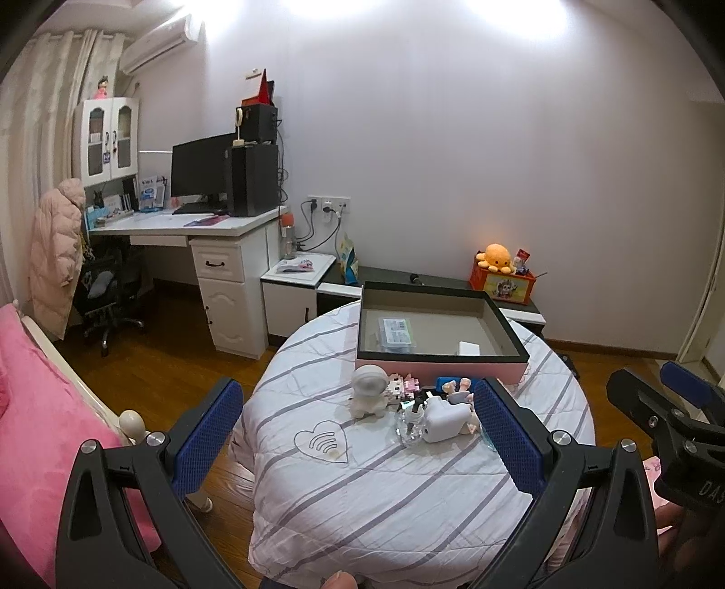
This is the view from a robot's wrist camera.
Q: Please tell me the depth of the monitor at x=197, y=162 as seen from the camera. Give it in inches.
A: roughly 52.7in
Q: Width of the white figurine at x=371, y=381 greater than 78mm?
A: no
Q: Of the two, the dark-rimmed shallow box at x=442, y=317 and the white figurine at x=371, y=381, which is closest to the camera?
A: the white figurine
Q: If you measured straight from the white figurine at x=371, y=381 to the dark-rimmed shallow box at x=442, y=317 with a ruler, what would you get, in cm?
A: roughly 29.3cm
